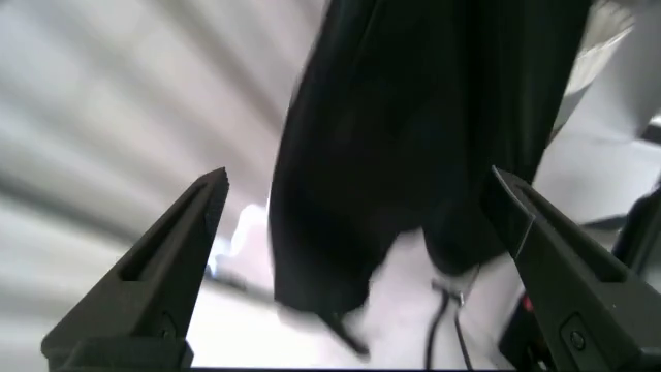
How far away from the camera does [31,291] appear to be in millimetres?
893

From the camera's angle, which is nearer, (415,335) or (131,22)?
(131,22)

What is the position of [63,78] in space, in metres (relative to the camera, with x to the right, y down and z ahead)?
(-0.592, -0.243, 0.746)

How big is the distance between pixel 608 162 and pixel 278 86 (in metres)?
1.086

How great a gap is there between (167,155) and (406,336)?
2.948 feet

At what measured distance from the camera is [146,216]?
3.419 ft

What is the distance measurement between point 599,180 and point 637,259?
0.937 m

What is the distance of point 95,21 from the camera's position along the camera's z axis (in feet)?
2.421

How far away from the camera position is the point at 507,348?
0.731 metres

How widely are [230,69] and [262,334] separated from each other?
2.921 ft

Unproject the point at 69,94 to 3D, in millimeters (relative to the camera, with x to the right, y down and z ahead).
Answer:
(-596, -212, 768)

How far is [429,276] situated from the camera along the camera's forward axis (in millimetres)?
1081

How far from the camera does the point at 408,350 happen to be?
3.278 ft

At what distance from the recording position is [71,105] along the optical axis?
77.9 cm

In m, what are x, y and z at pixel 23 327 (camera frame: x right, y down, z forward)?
(-0.837, 0.386, 0.917)

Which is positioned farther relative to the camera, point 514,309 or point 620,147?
point 620,147

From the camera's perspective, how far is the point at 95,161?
870 millimetres

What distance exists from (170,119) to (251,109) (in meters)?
0.258

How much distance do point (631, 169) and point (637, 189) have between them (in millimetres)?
68

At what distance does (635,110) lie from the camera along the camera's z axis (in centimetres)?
109.1
